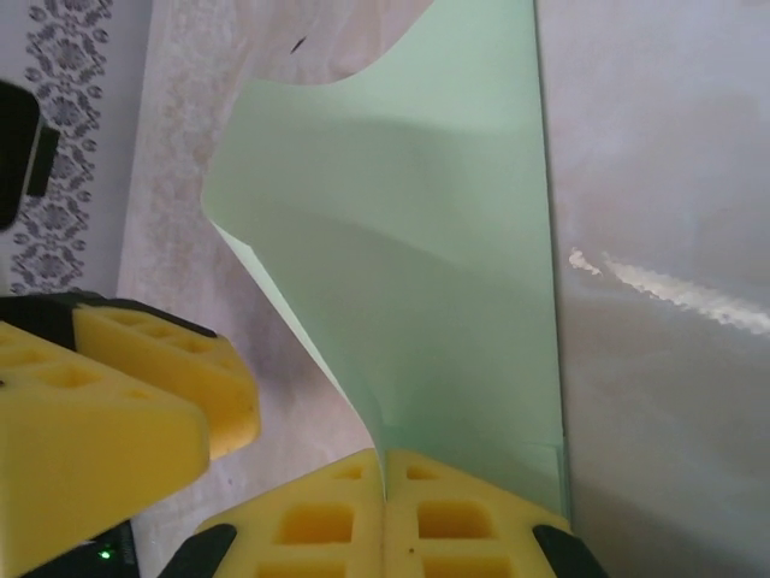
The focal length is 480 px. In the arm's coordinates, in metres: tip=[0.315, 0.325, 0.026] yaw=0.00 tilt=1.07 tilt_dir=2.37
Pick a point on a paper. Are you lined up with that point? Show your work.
Paper: pixel (409, 277)
Where the gripper would land if lowered vertically: (446, 465)
Error right in the image ≈ -0.002 m
Error up in the image ≈ 0.041 m
Image right, in the arm's axes = (cos(yaw), sin(yaw)) = (cos(0.00), sin(0.00)) = (1.000, 0.000)
Image up, in the arm's axes = (-sin(yaw), cos(yaw)) = (0.000, 1.000)
Move = error right · image right + error up · image up = -0.002 · (1.000, 0.000) + 0.041 · (0.000, 1.000) = (-0.002, 0.041) m
Target = tip + move = (0.315, 0.325) + (-0.002, 0.041) = (0.313, 0.366) m
Distance to move = √((-0.002)² + 0.041²) = 0.041 m
Lined up (within 0.02 m)? 0.041 ≥ 0.02, so no
